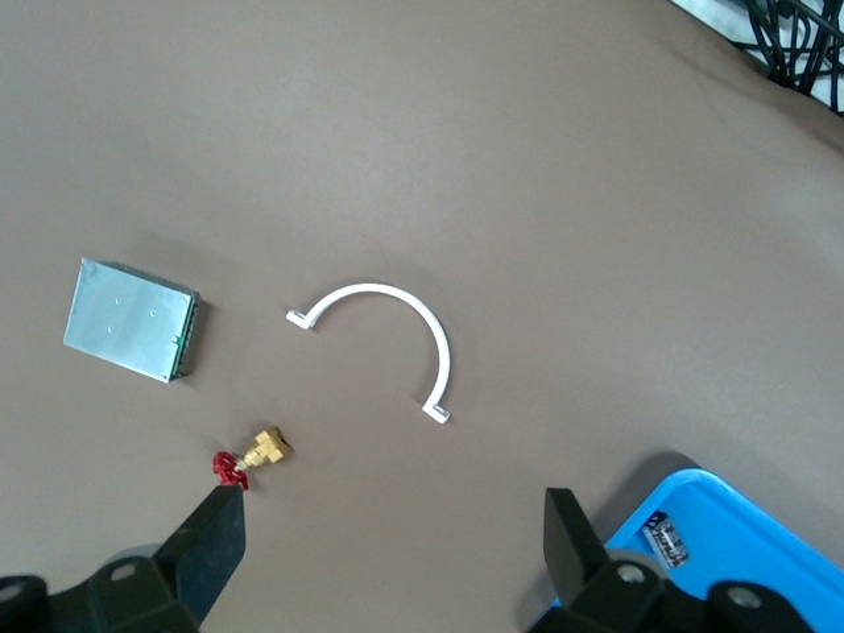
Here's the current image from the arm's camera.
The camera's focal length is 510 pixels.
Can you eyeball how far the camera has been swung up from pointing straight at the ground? about 8°
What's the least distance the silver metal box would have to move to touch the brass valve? about 10.5 cm
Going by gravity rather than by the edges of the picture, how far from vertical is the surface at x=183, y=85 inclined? about 90°
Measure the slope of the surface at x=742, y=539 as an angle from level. about 2°
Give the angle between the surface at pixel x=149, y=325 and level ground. about 1°
